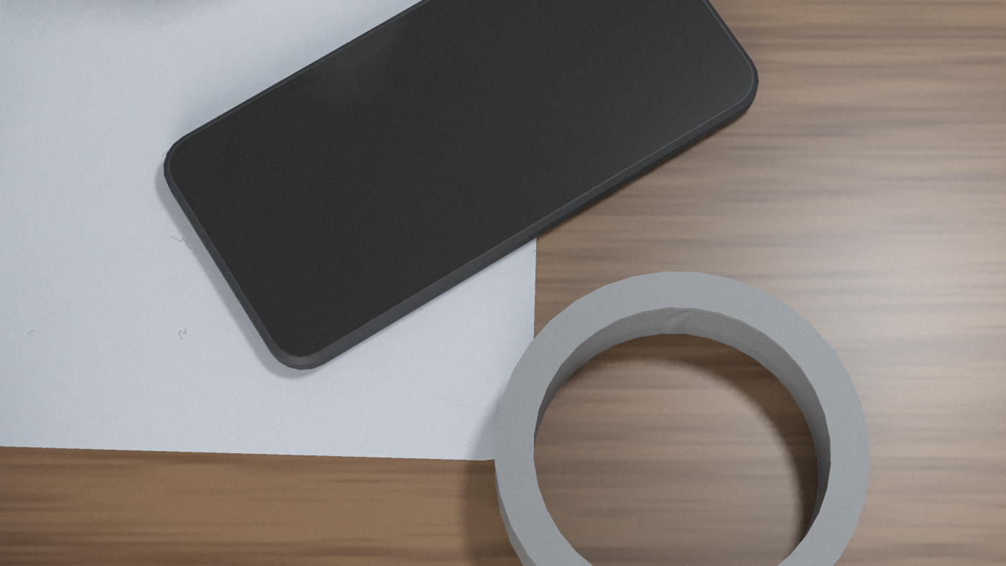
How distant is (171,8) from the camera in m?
0.62

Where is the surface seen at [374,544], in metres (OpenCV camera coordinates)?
(-0.034, 0.069, 0.572)

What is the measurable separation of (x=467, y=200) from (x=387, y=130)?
0.099 feet

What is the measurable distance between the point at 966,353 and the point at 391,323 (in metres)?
0.16

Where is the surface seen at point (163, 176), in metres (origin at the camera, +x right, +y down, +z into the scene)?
(-0.094, -0.030, 0.603)

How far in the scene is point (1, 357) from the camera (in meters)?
0.59

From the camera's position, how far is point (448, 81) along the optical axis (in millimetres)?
603

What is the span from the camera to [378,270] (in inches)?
23.08

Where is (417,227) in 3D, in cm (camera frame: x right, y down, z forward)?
(-2.3, -1.5, 59.0)

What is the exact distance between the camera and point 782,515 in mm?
574

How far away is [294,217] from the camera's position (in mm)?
591

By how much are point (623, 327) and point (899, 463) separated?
0.270 feet

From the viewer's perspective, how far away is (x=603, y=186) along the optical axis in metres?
0.59

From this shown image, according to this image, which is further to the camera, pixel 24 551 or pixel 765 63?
pixel 765 63

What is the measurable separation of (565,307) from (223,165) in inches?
3.99

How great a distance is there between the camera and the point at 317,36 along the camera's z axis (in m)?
0.62

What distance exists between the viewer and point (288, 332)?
581mm

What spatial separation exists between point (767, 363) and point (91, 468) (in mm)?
182
